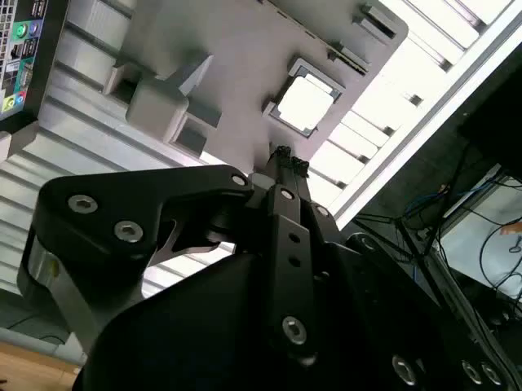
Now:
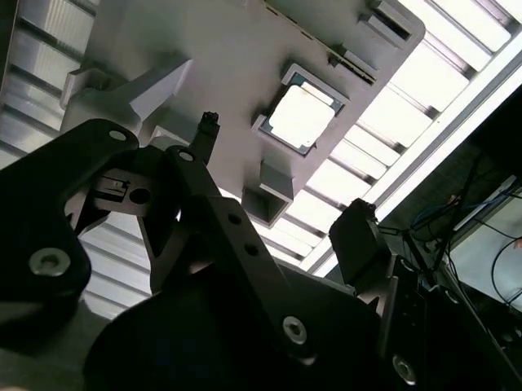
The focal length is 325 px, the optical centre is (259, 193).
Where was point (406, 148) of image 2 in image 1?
[394, 131]
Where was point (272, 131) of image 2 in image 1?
[280, 116]
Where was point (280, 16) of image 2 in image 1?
[289, 19]
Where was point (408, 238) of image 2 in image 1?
[400, 226]
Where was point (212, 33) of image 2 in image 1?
[230, 33]
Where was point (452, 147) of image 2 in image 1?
[433, 130]
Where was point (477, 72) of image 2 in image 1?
[452, 65]
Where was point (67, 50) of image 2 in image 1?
[103, 47]
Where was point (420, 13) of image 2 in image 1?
[404, 16]
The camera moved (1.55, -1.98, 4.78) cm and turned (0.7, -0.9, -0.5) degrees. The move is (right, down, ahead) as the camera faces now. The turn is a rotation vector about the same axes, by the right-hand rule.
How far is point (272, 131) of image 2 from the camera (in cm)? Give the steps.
Same point in image 1: (280, 116)
Lens distortion: small
Corrected for the turn = (280, 116) rotated by (-0.7, 0.9, 0.5) degrees = (286, 120)
Parallax in x = 286 - 272 = 14 px
Pixels from centre = 286 - 259 = 27 px
Depth = (focal length · move right - pixels from centre · move ahead) / parallax = (325 · 1.55 - 27 · 4.78) / 14 = (503.75 - 129.06) / 14 = 374.69 / 14 = 26.8 cm
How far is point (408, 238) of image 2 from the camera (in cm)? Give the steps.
Same point in image 1: (400, 226)
Lens distortion: small
Corrected for the turn = (400, 226) rotated by (-0.7, 0.9, 0.5) degrees = (406, 232)
Parallax in y = 232 - 238 = -6 px, too small to triangulate
Estimated depth ≈ 124.7 cm
